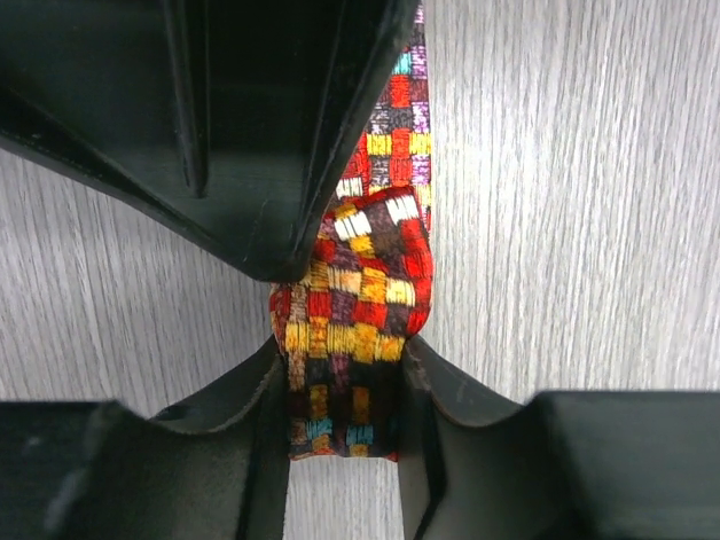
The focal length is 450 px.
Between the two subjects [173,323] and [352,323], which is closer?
[352,323]

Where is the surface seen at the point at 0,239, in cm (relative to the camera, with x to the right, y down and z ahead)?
(-11.3, -1.0, 14.0)

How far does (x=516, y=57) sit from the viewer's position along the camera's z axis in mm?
136

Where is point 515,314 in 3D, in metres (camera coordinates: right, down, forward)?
(0.054, 0.016, 0.156)

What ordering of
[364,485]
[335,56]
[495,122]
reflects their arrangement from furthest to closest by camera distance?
[364,485], [495,122], [335,56]

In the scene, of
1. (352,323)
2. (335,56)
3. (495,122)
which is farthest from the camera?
(495,122)

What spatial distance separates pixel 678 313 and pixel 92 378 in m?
0.207

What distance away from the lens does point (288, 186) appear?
0.265 ft

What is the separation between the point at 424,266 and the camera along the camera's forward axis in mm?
110

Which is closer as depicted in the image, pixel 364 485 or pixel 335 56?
pixel 335 56

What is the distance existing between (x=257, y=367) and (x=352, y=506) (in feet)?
0.326

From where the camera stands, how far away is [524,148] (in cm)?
14.3

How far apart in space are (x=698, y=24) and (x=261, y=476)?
0.175m

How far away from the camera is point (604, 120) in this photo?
0.142m

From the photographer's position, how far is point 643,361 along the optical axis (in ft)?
0.535

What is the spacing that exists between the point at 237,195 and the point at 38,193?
0.097 meters

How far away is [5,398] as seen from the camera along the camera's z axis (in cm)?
15.3

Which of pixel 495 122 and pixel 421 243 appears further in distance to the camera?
pixel 495 122

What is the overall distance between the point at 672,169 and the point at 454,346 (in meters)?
0.093

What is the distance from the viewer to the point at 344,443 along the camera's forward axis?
116 millimetres

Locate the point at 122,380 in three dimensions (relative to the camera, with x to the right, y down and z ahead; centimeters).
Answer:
(-8.2, 3.8, 15.3)

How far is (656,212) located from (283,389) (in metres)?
0.134

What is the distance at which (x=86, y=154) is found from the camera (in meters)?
0.068
